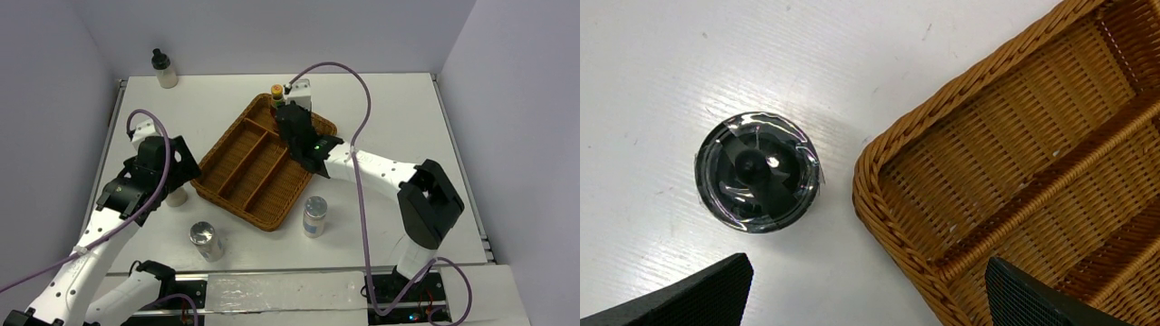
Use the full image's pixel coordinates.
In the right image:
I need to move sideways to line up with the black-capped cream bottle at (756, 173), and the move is 1.8 inches to the left.
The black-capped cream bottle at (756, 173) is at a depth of 6.8 inches.
